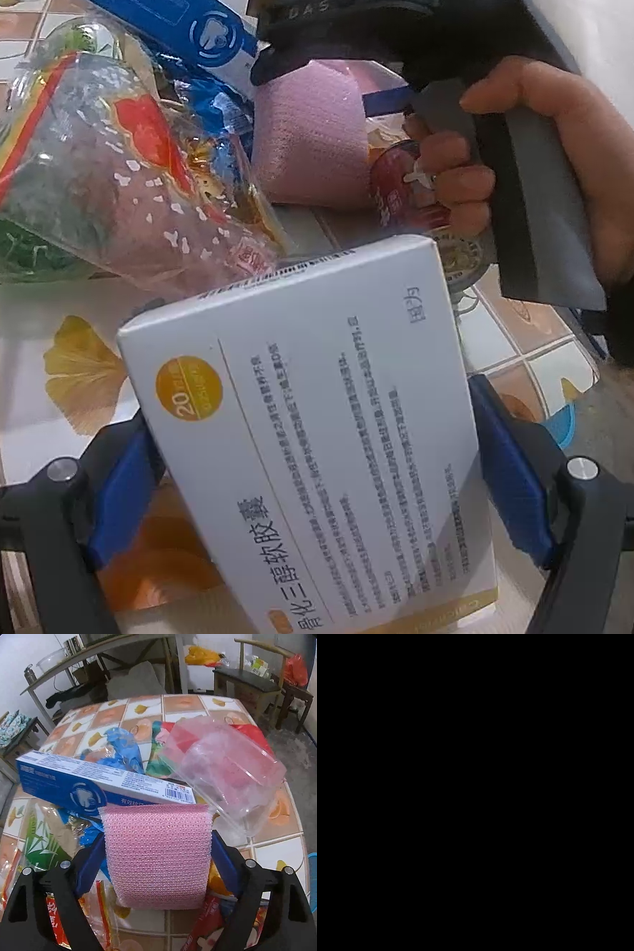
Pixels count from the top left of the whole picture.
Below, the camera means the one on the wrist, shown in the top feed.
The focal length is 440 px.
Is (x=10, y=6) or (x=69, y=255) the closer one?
(x=69, y=255)

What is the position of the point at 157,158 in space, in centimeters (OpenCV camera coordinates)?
(-5.9, -5.7, 14.7)

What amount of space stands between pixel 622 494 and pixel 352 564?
68mm

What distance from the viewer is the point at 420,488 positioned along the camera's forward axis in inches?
3.94

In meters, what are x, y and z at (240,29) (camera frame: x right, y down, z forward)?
(-0.054, -0.196, 0.252)

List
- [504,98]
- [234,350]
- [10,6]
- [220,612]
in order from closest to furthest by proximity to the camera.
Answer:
[234,350]
[220,612]
[504,98]
[10,6]

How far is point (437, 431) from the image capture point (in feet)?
0.323

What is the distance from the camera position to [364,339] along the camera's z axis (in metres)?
0.094

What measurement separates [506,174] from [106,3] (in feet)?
0.833

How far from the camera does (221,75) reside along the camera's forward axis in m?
0.263

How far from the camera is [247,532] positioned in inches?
3.83

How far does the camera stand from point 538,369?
286 millimetres

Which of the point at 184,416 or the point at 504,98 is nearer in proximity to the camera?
the point at 184,416

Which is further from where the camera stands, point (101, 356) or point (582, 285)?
point (101, 356)

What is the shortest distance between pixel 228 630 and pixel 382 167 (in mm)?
268

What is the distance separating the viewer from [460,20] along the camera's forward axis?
0.138 m

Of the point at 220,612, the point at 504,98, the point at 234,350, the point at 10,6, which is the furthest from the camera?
the point at 10,6

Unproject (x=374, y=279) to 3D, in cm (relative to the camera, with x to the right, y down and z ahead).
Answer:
(1.2, -0.8, 9.3)

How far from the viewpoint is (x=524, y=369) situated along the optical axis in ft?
0.909

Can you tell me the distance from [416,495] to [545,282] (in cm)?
9.9

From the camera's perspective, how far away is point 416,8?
0.143 metres

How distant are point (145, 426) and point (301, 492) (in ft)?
0.131

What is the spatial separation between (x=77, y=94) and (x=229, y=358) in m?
0.114
